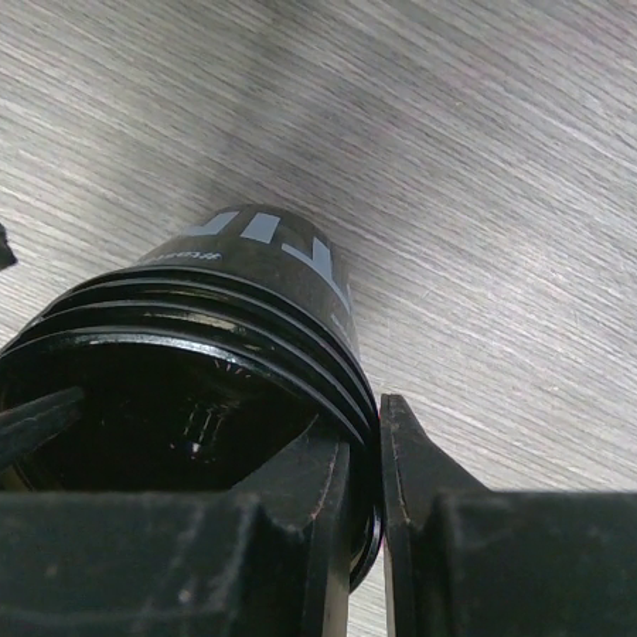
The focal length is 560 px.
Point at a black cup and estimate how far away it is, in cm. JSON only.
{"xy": [210, 350], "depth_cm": 9.9}
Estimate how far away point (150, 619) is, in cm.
3.0
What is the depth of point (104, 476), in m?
0.14
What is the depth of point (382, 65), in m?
0.19
